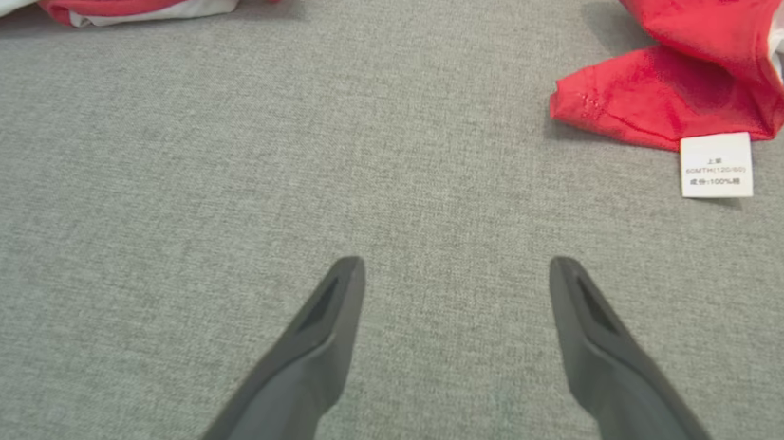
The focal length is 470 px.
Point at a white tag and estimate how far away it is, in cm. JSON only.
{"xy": [715, 155], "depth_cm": 18.5}
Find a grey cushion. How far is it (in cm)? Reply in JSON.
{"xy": [112, 183], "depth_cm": 16.4}
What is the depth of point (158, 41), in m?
0.214
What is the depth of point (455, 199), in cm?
17.1
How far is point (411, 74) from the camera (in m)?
0.210
